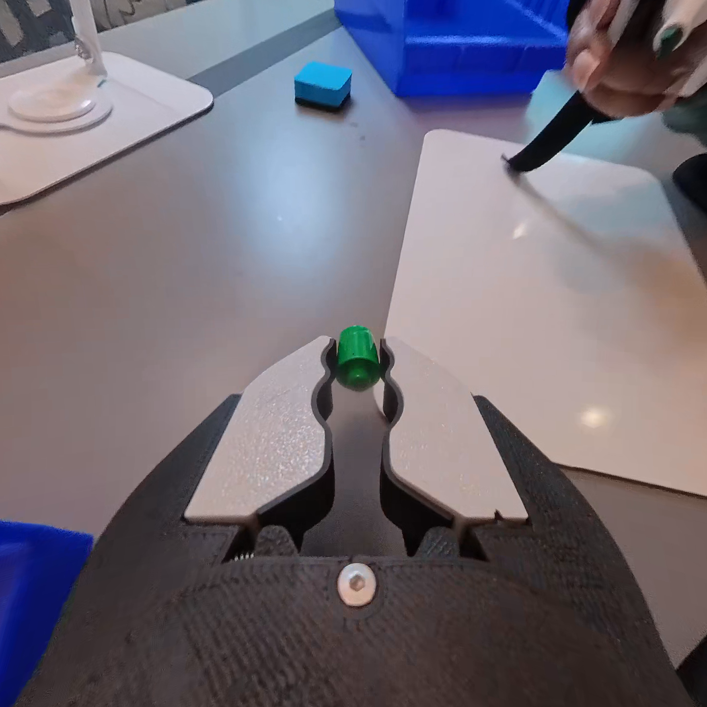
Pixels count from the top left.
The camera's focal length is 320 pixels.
Query: Need depth of the whiteboard at pixel (557, 311) from the camera. (Unit: inches)
Result: The photo places the whiteboard at pixel (557, 311) at a depth of 8.6 inches.
Query: Need depth of the marker at pixel (668, 40) from the camera. (Unit: inches)
Result: The photo places the marker at pixel (668, 40) at a depth of 4.3 inches.
Query: Need depth of the spot at pixel (587, 87) from the camera. (Unit: inches)
Result: The photo places the spot at pixel (587, 87) at a depth of 6.5 inches.
Query: Need depth of the spot at pixel (485, 128) from the camera. (Unit: inches)
Result: The photo places the spot at pixel (485, 128) at a depth of 13.8 inches.
Query: Need depth of the spot at pixel (501, 58) from the camera. (Unit: inches)
Result: The photo places the spot at pixel (501, 58) at a depth of 13.9 inches.
